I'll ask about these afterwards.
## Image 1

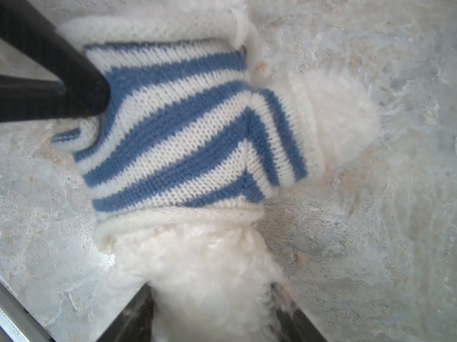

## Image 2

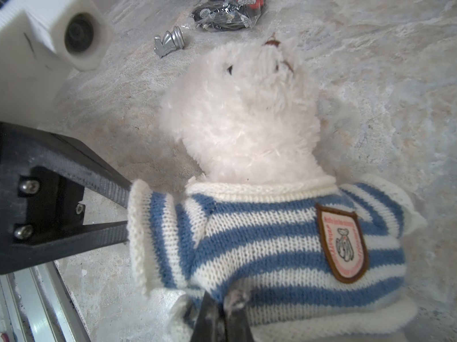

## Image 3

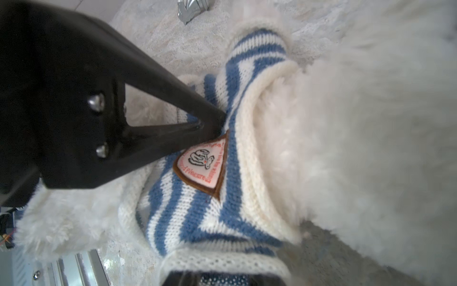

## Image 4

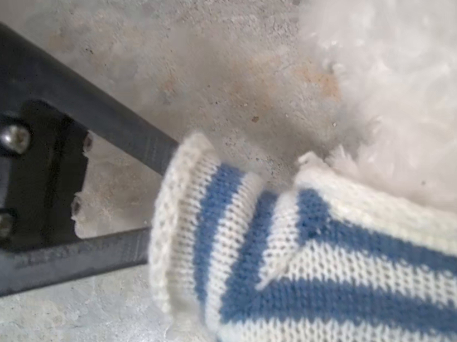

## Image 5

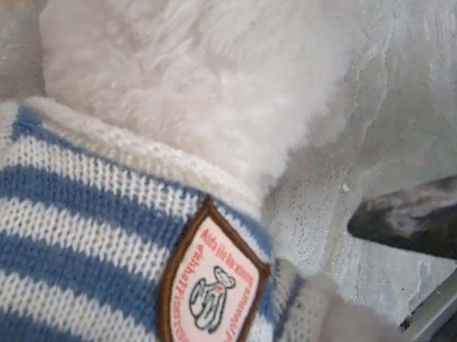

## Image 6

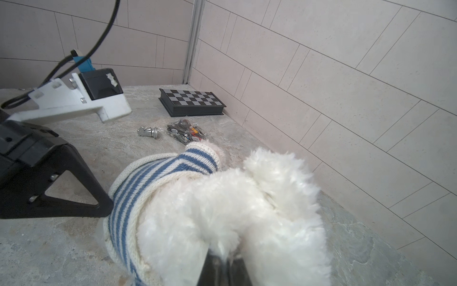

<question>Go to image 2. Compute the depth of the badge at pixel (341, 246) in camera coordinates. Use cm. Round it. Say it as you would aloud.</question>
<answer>ten centimetres</answer>
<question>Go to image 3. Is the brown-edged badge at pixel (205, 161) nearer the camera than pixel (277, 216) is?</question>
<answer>no</answer>
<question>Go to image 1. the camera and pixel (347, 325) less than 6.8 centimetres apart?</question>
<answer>no</answer>
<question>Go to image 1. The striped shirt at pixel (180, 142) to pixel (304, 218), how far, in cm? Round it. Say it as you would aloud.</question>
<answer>fifteen centimetres</answer>
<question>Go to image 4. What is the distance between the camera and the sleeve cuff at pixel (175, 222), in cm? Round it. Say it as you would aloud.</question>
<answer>nine centimetres</answer>
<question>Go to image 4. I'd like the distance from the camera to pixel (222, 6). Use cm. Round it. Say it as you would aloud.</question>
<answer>twenty-seven centimetres</answer>
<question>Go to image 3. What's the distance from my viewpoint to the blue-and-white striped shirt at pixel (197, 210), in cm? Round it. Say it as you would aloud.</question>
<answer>eight centimetres</answer>
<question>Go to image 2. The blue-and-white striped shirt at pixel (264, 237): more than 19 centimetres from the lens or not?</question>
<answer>no</answer>
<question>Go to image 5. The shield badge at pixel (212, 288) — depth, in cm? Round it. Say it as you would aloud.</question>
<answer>ten centimetres</answer>
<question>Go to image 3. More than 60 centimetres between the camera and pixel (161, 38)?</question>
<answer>no</answer>
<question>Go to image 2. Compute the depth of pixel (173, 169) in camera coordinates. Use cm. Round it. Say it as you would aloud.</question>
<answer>twenty-four centimetres</answer>
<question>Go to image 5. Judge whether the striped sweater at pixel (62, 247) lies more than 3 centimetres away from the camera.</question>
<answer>yes</answer>
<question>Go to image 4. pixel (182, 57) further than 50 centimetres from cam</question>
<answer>no</answer>
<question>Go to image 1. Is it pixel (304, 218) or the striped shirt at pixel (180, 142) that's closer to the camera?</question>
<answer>the striped shirt at pixel (180, 142)</answer>
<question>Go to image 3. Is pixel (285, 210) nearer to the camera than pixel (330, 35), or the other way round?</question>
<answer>pixel (285, 210)</answer>
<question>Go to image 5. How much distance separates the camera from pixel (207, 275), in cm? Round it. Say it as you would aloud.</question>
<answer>ten centimetres</answer>
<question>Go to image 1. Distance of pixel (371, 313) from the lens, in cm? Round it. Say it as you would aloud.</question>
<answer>seventeen centimetres</answer>
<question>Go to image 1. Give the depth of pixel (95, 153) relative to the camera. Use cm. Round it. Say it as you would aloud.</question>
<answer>eight centimetres</answer>
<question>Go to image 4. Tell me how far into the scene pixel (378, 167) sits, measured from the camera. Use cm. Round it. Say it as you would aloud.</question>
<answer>nine centimetres</answer>
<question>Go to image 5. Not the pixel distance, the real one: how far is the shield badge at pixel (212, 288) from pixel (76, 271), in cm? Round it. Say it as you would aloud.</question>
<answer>four centimetres</answer>
